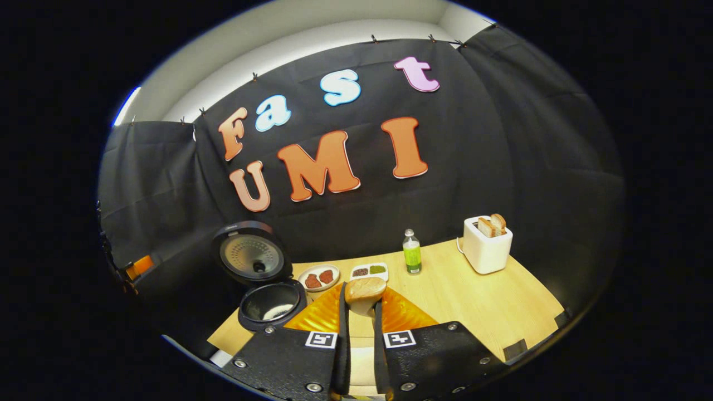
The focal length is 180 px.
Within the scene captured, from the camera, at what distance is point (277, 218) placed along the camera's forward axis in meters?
0.938

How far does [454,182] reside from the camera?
747 millimetres

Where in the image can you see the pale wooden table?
[489,301]

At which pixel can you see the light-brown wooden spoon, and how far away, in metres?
(365, 289), 0.111 metres

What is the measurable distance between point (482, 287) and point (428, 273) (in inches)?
8.92

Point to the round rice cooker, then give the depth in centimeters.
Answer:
(271,301), 46.0 centimeters

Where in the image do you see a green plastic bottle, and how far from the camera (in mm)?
(412,253), 588 mm

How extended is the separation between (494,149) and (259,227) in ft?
3.439

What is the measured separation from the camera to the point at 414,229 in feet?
2.747

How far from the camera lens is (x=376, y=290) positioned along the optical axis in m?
0.110

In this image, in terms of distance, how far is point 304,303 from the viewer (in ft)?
1.243

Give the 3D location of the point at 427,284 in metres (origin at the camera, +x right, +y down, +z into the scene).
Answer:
(0.242, 0.315, 0.525)

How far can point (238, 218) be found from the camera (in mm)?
1041

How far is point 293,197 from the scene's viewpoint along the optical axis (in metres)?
0.883

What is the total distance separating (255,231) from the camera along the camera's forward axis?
15.85 inches

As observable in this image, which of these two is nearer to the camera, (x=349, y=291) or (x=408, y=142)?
(x=349, y=291)

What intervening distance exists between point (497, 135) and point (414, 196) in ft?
1.974

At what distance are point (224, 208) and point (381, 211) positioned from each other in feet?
3.513

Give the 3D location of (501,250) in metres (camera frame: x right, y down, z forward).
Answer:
(0.443, 0.160, 0.400)

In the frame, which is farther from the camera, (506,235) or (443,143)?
(443,143)

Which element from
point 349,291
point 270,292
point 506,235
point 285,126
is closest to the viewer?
point 349,291
